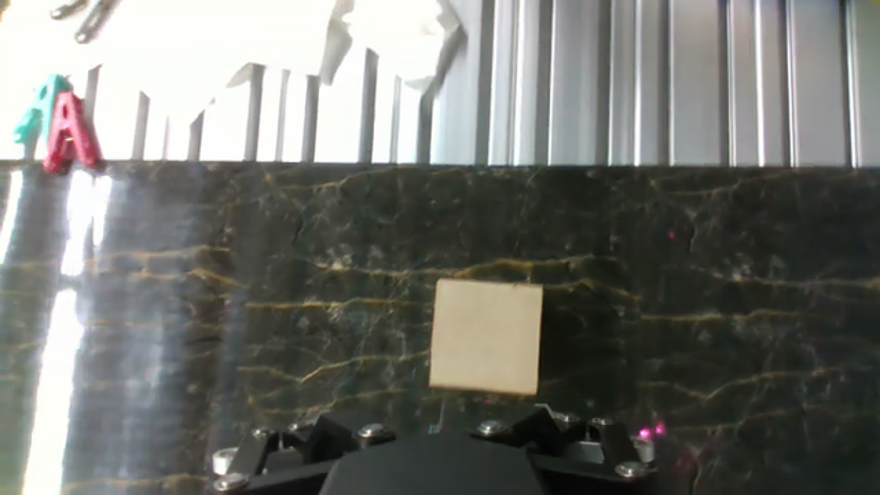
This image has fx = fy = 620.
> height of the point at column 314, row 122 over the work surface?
0.0 cm.
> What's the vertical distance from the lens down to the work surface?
41.1 cm.
